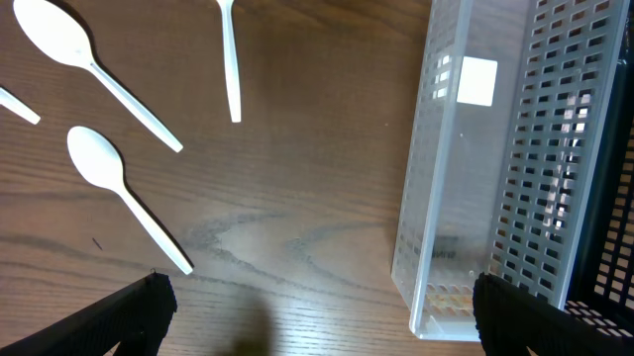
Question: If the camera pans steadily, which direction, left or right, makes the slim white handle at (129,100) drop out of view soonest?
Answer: right

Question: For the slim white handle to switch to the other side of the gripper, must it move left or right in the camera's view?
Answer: right

